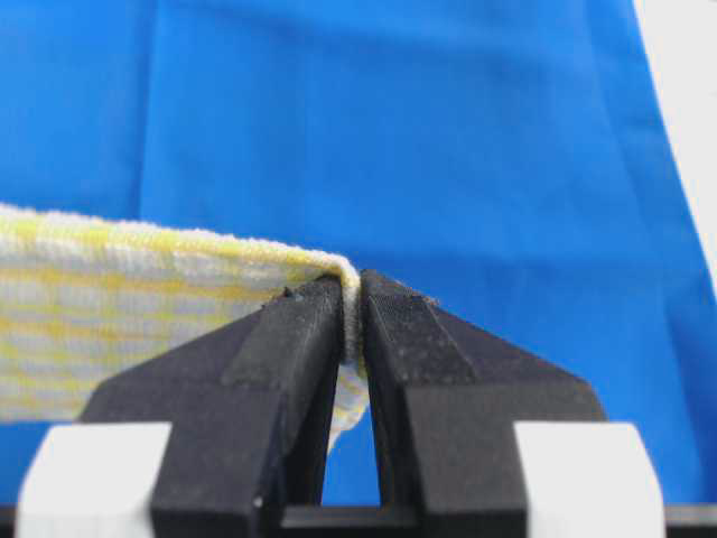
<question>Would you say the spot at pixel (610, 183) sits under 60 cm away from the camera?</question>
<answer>yes</answer>
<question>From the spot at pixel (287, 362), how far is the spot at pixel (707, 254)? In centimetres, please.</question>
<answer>around 34.4 cm</answer>
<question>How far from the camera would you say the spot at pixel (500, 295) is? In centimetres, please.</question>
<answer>around 34.6 cm</answer>
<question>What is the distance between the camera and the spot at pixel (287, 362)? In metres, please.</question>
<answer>around 0.101 m</answer>
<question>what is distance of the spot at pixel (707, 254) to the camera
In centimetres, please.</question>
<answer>around 37.9 cm</answer>
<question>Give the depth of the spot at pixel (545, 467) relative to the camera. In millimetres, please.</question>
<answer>around 75 mm</answer>
